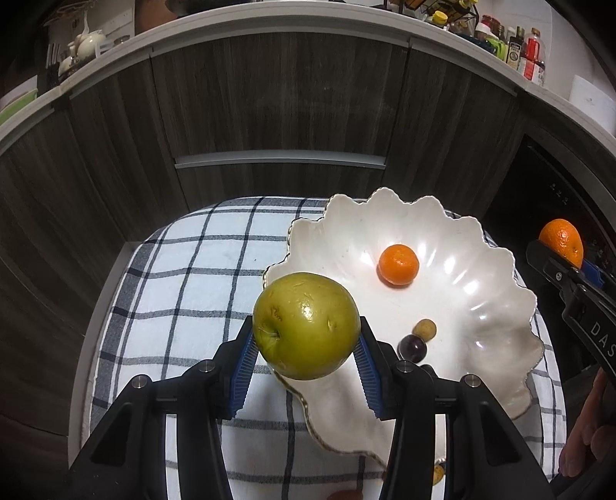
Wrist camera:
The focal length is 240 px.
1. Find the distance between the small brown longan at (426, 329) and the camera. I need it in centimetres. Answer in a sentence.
The distance from the camera to the small brown longan at (426, 329) is 19.7 cm.
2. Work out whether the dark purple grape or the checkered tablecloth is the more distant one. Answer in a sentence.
When the dark purple grape and the checkered tablecloth are compared by camera distance, the farther is the checkered tablecloth.
